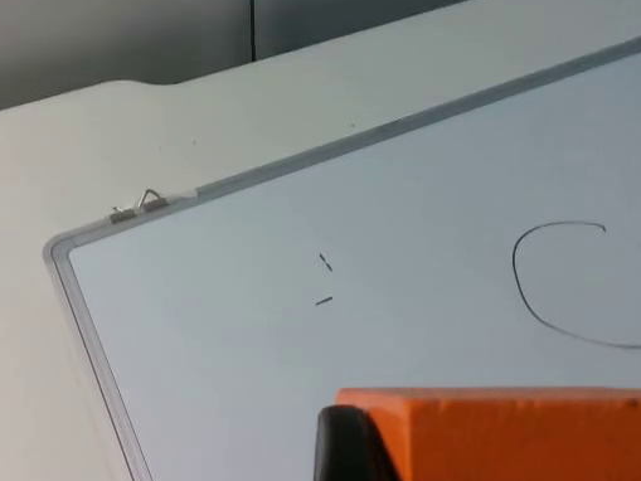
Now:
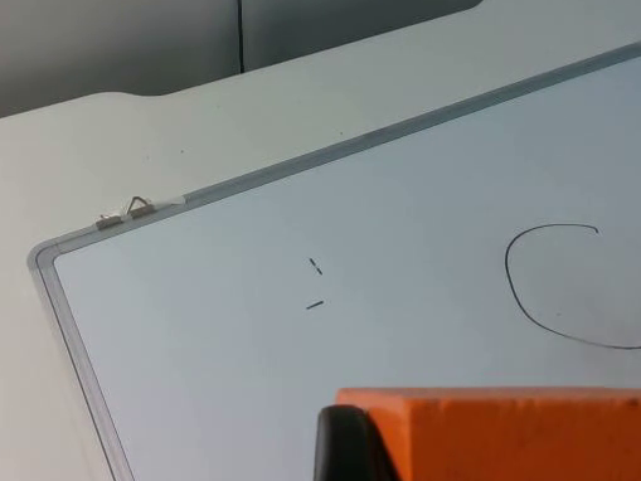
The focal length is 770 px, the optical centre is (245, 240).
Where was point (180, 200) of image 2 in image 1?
[192, 194]
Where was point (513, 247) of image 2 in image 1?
[520, 245]
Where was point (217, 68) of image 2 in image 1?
[228, 55]
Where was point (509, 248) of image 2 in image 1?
[516, 246]
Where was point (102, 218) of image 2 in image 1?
[116, 211]
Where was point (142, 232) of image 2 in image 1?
[156, 225]
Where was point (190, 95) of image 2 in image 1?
[202, 84]
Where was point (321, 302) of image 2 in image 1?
[330, 298]
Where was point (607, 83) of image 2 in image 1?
[619, 76]
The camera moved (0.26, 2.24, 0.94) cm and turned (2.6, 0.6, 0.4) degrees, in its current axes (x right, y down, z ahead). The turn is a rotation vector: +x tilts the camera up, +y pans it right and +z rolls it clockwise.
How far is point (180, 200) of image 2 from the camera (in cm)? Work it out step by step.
In image 1: (192, 194)
Lens distortion: small
Without the rotation = (192, 194) rotated by (-2.6, -0.6, -0.4) degrees = (184, 229)
Parallax in y = 229 − 200 = 29 px
Pixels from centre = 229 − 240 = -11 px
Depth = (focal length × move down − pixels from centre × move ahead) / parallax = (770 × 2.24 − (-11) × 0.94) / 29 = (1724.8 − (-10.34)) / 29 = 1735.14 / 29 = 59.8 cm
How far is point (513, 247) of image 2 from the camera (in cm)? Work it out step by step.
In image 1: (520, 245)
Lens distortion: small
Without the rotation = (520, 245) rotated by (-2.6, -0.6, -0.4) degrees = (511, 278)
Parallax in y = 278 − 247 = 31 px
Pixels from centre = 278 − 240 = 38 px
Depth = (focal length × move down − pixels from centre × move ahead) / parallax = (770 × 2.24 − 38 × 0.94) / 31 = (1724.8 − 35.72) / 31 = 1689.08 / 31 = 54.5 cm
